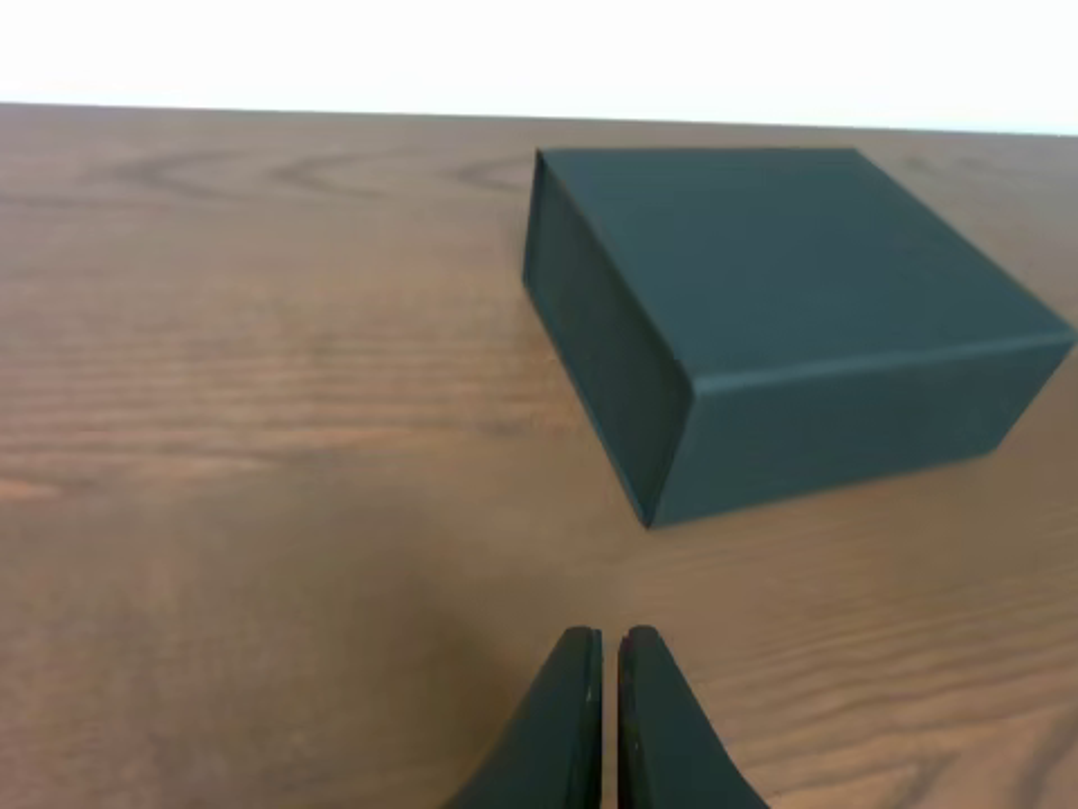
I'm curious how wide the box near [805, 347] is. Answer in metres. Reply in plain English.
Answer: The real width of the box near [805, 347] is roughly 0.215m.
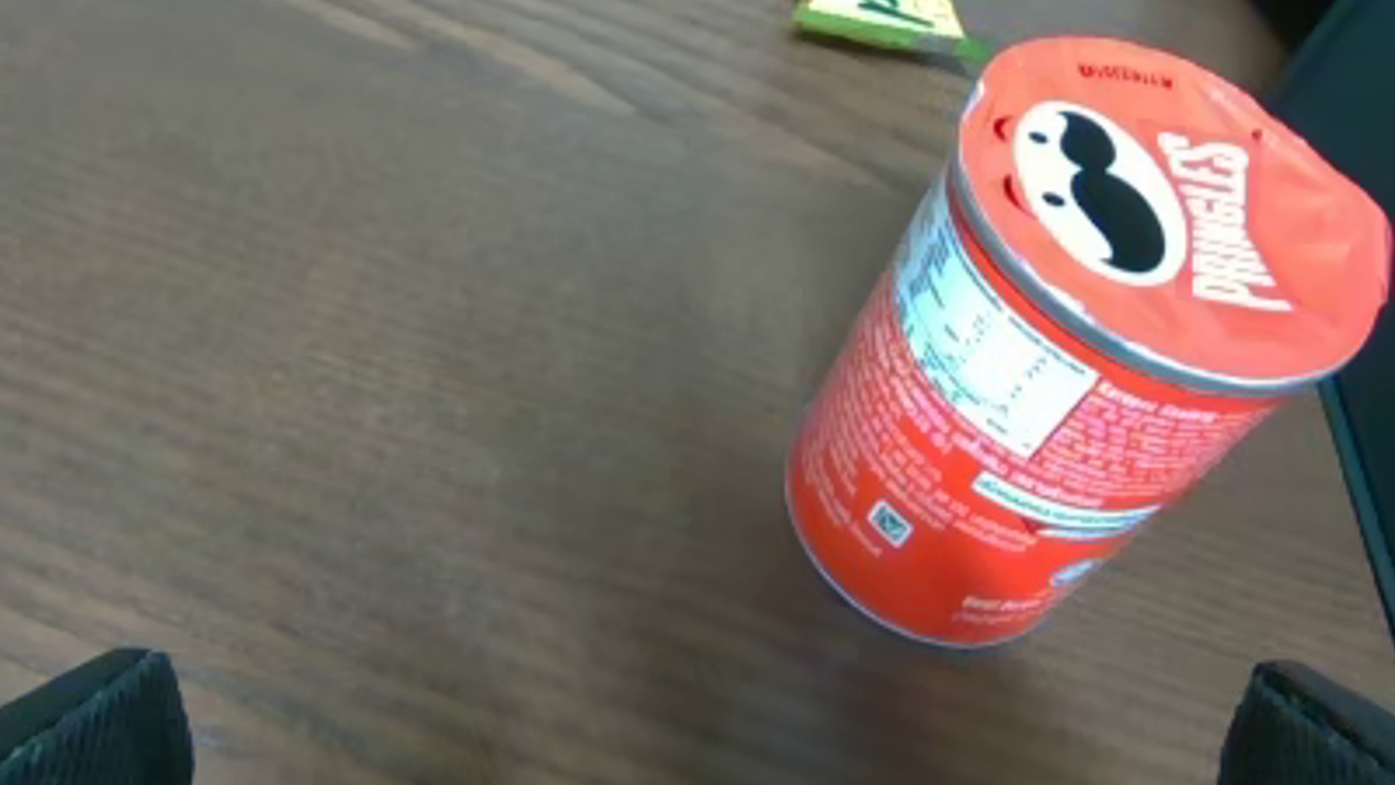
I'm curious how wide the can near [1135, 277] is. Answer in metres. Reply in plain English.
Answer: The real width of the can near [1135, 277] is roughly 0.060m.
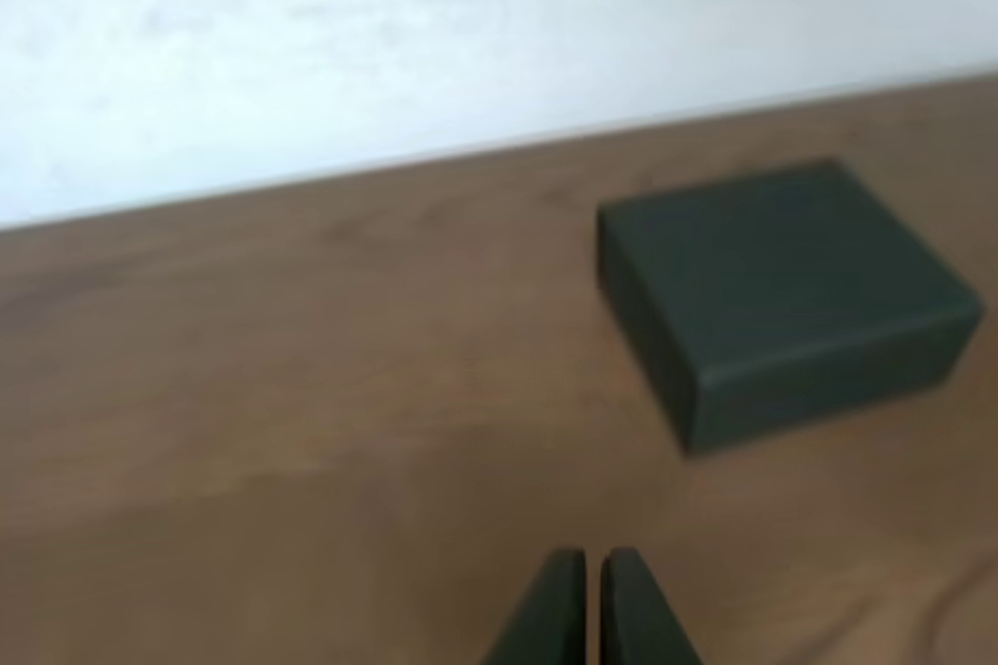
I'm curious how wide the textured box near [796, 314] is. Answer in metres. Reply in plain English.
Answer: The real width of the textured box near [796, 314] is roughly 0.210m.
